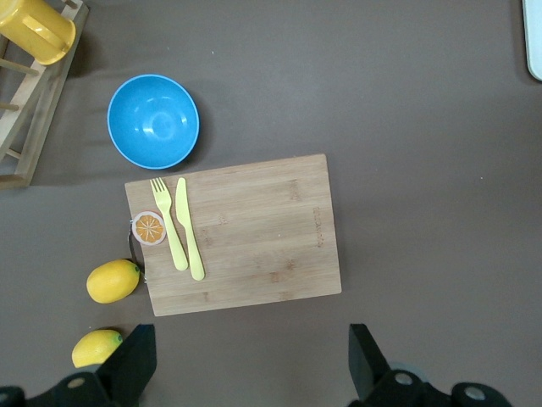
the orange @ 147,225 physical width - 6 centimetres.
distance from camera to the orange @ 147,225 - 54 centimetres.
